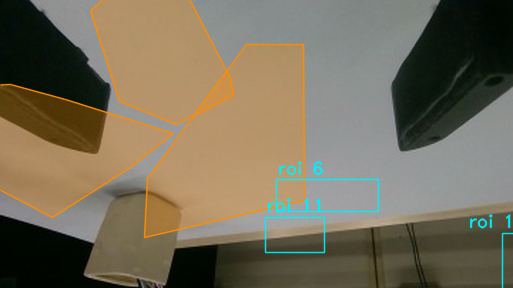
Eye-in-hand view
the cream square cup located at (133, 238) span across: 100 mm
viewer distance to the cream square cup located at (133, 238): 380 mm
